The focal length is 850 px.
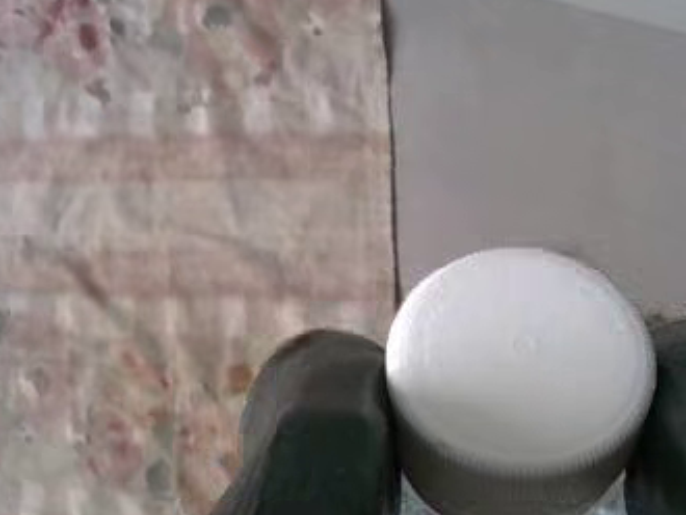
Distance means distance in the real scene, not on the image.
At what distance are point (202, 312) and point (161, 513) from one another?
0.19 meters

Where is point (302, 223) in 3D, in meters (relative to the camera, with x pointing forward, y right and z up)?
(0.707, -0.032, 0.027)

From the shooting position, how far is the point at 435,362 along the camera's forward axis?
0.08 meters

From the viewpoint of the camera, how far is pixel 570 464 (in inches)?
2.96

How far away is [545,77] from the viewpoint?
2.073ft

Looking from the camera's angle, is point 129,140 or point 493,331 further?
point 129,140

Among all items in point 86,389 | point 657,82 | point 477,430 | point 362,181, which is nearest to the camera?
point 477,430

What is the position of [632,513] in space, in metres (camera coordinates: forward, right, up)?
(0.086, 0.031, -0.028)

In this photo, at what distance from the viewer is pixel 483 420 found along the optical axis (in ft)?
0.26

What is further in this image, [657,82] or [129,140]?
[129,140]

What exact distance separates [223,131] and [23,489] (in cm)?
39.0

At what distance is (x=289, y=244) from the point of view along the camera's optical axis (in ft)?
2.33

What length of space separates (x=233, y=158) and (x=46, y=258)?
8.06 inches

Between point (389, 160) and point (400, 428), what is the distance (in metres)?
0.61

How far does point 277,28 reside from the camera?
0.71 m

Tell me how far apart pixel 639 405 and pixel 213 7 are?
2.285 ft

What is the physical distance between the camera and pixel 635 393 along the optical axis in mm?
78

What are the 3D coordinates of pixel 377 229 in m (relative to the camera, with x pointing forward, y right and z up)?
(0.685, 0.029, 0.022)

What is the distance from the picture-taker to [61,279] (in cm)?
79.0

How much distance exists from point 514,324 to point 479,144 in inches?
22.97

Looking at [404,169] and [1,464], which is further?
[1,464]

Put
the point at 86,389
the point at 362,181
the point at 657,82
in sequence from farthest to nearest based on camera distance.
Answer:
1. the point at 86,389
2. the point at 362,181
3. the point at 657,82

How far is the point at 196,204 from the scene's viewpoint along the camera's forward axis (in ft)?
2.43
